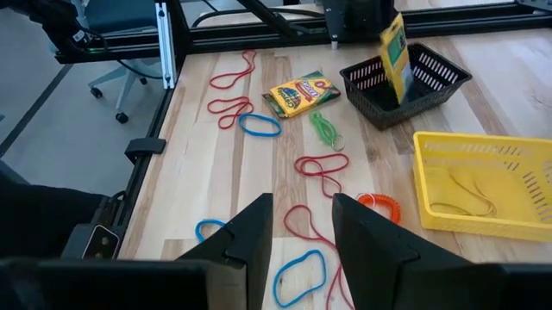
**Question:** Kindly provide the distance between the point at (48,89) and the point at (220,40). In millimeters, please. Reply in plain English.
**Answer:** Going straight from the point at (48,89) to the point at (220,40) covers 2135 millimeters.

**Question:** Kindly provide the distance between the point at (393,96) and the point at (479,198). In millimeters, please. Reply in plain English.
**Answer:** Going straight from the point at (393,96) to the point at (479,198) covers 197 millimeters.

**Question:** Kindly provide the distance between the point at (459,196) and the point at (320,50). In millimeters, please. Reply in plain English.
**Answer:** Going straight from the point at (459,196) to the point at (320,50) covers 368 millimeters.

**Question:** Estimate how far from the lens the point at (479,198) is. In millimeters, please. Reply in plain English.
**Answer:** Seen from the camera, the point at (479,198) lies at a depth of 341 millimeters.

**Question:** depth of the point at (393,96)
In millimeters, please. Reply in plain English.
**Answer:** Judging by eye, the point at (393,96) is 456 millimeters from the camera.

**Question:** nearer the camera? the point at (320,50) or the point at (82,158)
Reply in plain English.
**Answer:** Of the point at (320,50) and the point at (82,158), the shallower in depth is the point at (320,50).

